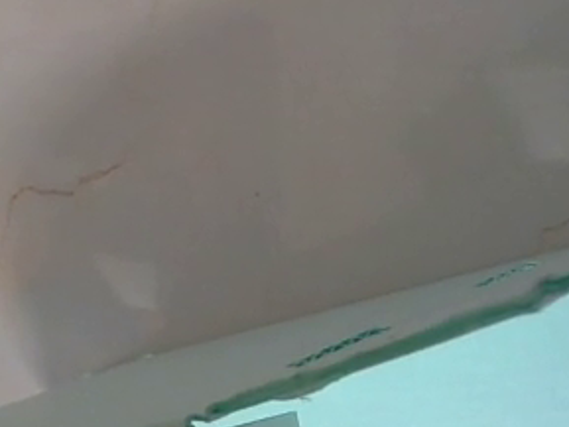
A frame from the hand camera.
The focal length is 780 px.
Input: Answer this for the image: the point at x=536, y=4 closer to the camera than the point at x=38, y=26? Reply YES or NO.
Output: YES
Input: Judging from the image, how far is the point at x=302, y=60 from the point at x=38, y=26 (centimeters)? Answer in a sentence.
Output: I get 10.6 cm.
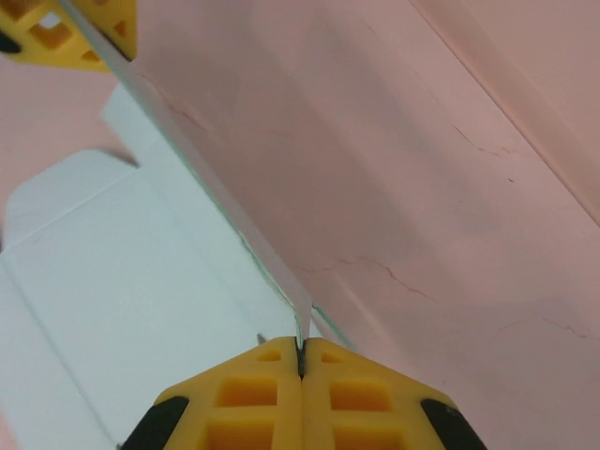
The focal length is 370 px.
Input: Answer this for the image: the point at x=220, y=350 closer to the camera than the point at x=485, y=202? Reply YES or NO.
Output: YES
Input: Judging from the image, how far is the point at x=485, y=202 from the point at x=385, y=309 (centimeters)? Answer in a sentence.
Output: I get 15.3 cm.
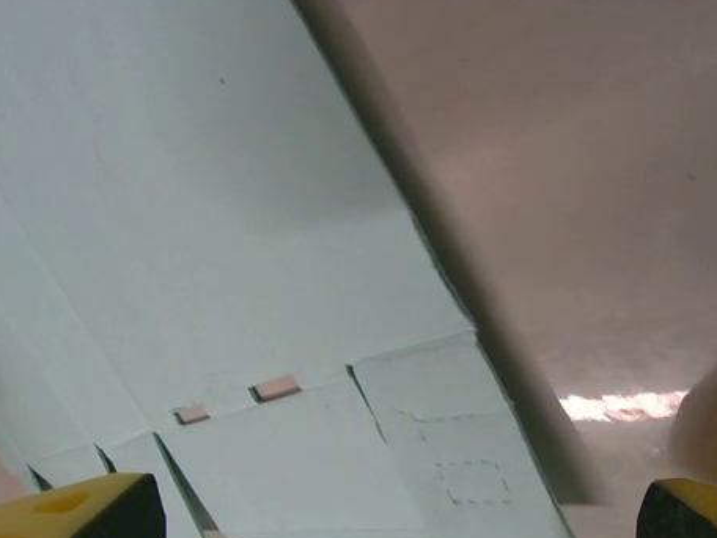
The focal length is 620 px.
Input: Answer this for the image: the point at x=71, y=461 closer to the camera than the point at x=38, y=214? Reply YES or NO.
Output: NO
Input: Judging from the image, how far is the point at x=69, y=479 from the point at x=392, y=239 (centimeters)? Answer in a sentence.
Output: I get 24.2 cm.
